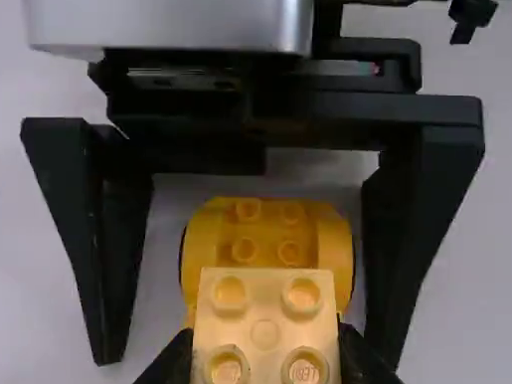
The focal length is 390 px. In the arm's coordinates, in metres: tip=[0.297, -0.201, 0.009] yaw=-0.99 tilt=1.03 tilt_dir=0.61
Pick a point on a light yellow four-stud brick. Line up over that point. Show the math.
Light yellow four-stud brick: at (265, 367)
Spot straight below the gripper: (266, 347)
Error right in the image ~ 0.001 m
Error up in the image ~ -0.006 m
Image right, in the arm's axes = (cos(yaw), sin(yaw)) = (cos(-0.99), sin(-0.99)) = (0.549, -0.836)
Image up, in the arm's axes = (-sin(yaw), cos(yaw)) = (0.836, 0.549)
Move = error right * image right + error up * image up = 0.001 * (0.549, -0.836) + (-0.006) * (0.836, 0.549) = (-0.004, -0.004) m
Goal = tip + move = (0.297, -0.201) + (-0.004, -0.004) = (0.293, -0.205) m
Length of the move = sqrt((-0.004)**2 + (-0.004)**2) = 0.006 m
Lined up already (within 0.02 m)? 0.006 < 0.02, so yes
